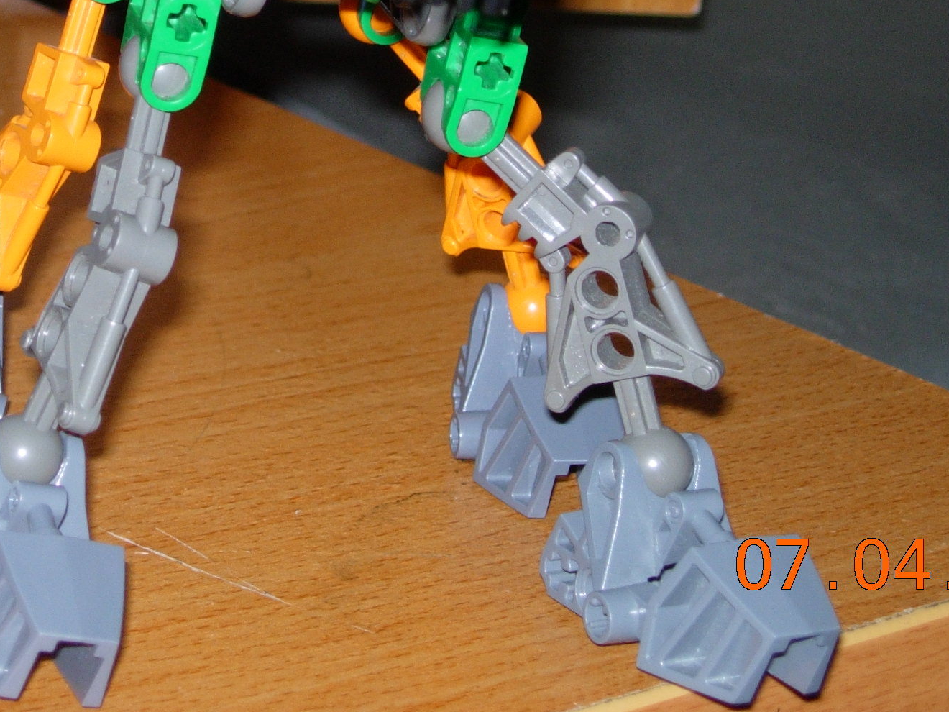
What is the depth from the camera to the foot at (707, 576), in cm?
48.9
